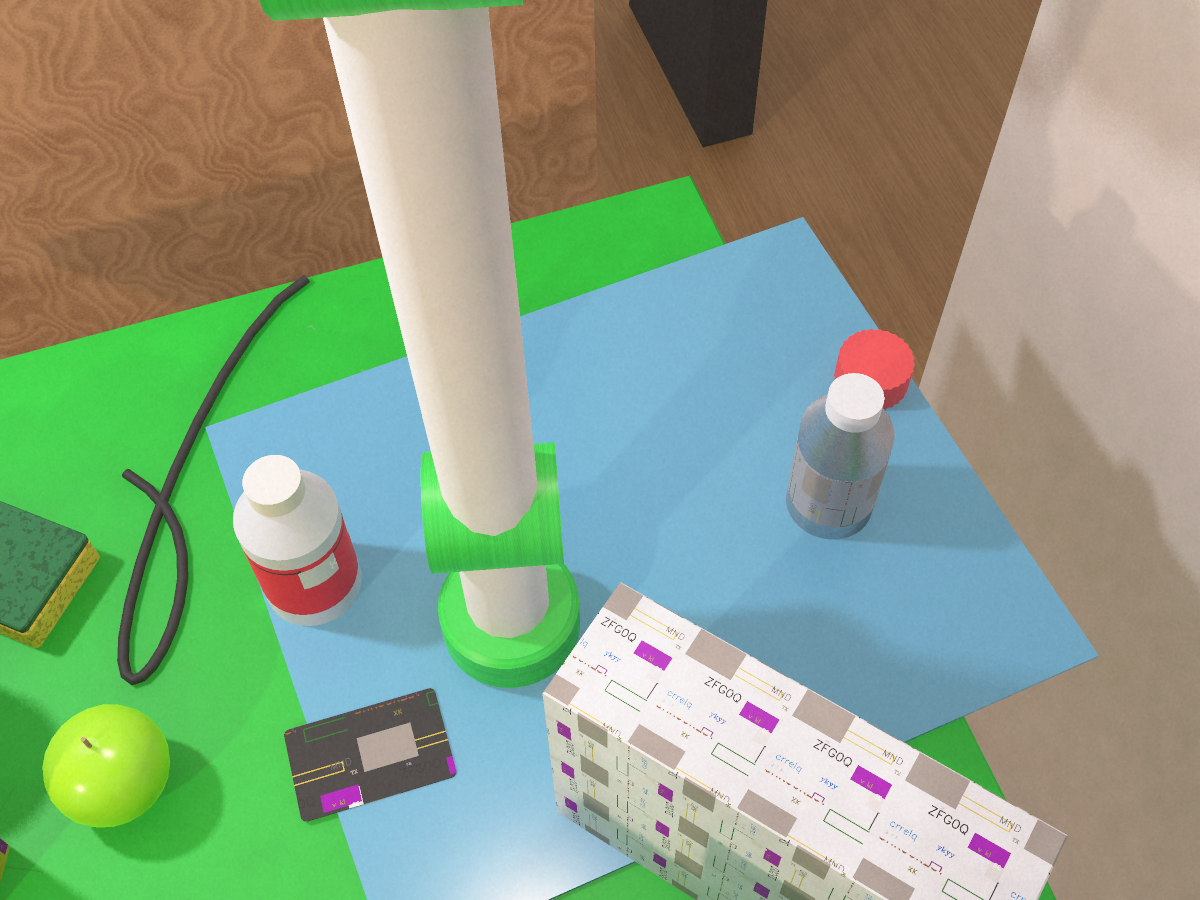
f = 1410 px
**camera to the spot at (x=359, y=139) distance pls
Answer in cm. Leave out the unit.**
42.5

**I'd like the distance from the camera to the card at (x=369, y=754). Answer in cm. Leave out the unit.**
77.4

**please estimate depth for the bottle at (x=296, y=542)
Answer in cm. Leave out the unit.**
74.4

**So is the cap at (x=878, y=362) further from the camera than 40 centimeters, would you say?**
yep

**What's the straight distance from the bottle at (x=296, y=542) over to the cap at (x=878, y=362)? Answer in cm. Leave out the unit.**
37.6

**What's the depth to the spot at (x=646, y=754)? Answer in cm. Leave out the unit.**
59.8

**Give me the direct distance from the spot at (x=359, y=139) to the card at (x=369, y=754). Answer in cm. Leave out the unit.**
43.9

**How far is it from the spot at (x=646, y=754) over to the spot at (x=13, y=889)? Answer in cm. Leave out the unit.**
37.2

